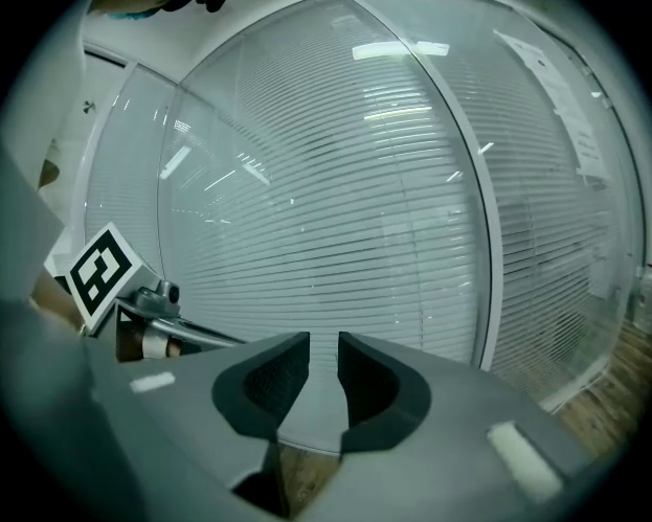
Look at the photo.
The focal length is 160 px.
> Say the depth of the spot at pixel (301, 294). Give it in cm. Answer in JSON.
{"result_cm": 39.5}
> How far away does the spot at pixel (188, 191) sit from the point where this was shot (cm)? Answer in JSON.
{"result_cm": 48.1}
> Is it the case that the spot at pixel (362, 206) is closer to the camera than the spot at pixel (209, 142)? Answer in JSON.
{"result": true}
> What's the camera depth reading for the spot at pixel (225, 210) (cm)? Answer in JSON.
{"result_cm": 43.3}
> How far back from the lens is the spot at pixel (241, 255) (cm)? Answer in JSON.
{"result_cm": 43.4}
